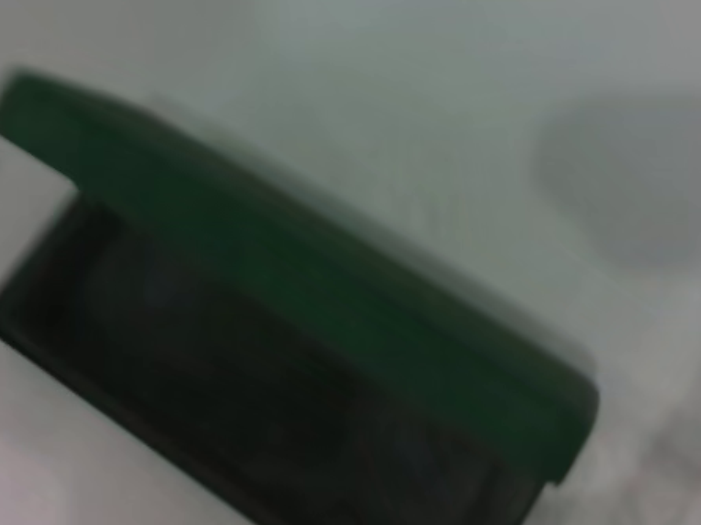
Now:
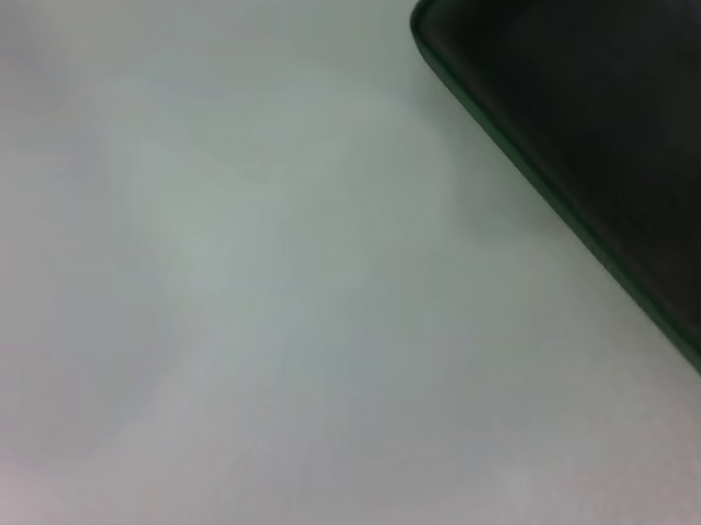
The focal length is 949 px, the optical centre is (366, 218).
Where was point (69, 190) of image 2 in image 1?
out of view
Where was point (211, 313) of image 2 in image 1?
out of view
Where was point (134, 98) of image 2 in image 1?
out of view
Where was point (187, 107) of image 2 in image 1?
out of view
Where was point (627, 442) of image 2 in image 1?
out of view
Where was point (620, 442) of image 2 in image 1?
out of view
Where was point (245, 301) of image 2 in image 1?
out of view
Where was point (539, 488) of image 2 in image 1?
out of view
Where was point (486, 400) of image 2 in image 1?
out of view
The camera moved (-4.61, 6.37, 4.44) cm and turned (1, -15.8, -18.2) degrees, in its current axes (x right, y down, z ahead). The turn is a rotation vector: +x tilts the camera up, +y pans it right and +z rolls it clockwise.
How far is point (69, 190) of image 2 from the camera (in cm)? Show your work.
Match in image 1: out of view, so can't triangulate
Depth by eye ≈ 28.9 cm
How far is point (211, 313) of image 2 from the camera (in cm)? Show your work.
Match in image 1: out of view, so can't triangulate
Depth by eye ≈ 26.2 cm
